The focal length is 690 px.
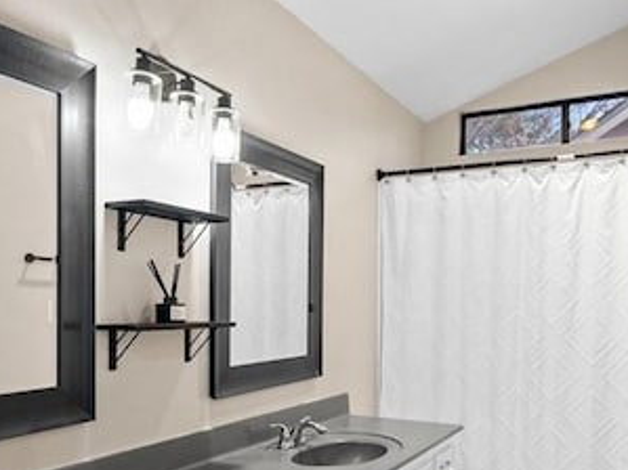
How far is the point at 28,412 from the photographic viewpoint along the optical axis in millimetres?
1567

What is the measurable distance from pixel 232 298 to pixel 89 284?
0.69 m

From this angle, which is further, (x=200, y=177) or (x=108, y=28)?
(x=200, y=177)

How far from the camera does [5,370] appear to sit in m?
1.53

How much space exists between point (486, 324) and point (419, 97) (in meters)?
1.28

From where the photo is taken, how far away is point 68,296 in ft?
5.55

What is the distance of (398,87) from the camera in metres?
3.55

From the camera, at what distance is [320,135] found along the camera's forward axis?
296 cm

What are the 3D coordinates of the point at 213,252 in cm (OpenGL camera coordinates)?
(-33, -6, -227)

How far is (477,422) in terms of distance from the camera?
3.22 meters

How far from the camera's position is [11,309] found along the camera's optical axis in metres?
1.57

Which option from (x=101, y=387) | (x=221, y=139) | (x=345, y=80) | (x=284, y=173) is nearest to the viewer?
(x=101, y=387)

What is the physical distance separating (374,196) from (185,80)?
63.1 inches

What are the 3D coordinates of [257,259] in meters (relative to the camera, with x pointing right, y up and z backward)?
(-0.21, -0.09, -2.53)

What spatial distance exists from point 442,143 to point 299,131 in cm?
143

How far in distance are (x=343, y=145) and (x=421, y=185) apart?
0.51 metres

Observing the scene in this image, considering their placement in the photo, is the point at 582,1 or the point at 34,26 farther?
the point at 582,1

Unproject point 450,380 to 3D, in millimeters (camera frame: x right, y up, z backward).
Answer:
(655, -703, -3278)

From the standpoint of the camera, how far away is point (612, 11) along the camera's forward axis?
3.44 m

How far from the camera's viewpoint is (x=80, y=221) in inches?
68.3

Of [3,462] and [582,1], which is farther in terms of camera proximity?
[582,1]

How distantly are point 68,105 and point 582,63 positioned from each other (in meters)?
2.88

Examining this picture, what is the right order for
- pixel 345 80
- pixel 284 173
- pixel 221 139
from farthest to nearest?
pixel 345 80, pixel 284 173, pixel 221 139
